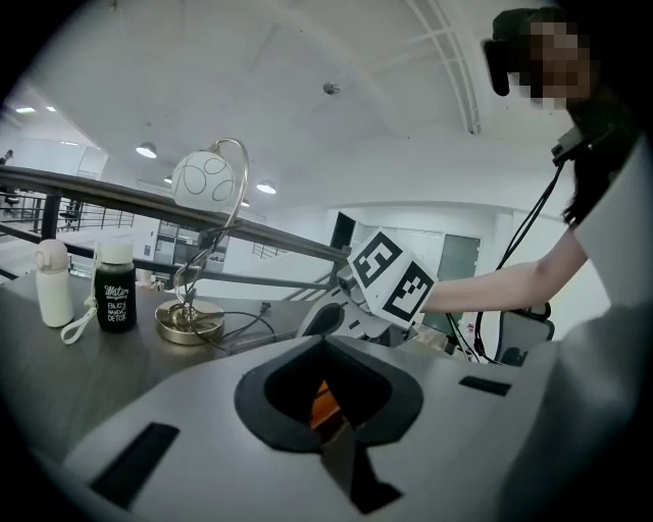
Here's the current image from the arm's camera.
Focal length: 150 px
farther target (pixel 277,326, pixel 387,245) - pixel 277,326
pixel 369,176/pixel 254,167 farther from lens - pixel 254,167
pixel 414,230/pixel 410,143 closer to camera - pixel 410,143
pixel 422,150 distance to camera - 205cm
3D dist pixel 422,150 to pixel 387,245 - 313cm
pixel 410,143 distance from pixel 414,230 - 226cm
